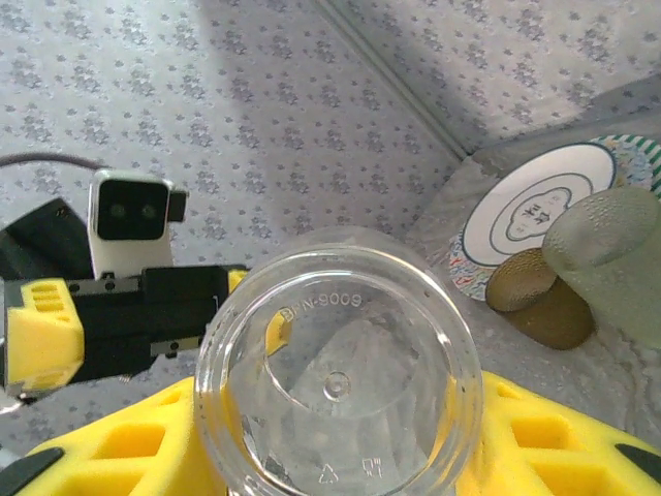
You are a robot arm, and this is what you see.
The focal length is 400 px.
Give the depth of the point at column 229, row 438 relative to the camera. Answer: 7.5 centimeters
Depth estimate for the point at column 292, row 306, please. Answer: 7.9 centimeters
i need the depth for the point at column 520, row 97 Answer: 66.5 centimeters
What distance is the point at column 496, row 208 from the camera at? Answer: 57.1 centimeters
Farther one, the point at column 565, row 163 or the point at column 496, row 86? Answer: the point at column 496, row 86
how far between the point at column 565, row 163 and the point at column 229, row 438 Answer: 55.7 centimeters
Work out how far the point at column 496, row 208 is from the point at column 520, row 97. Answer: 22.9 centimeters
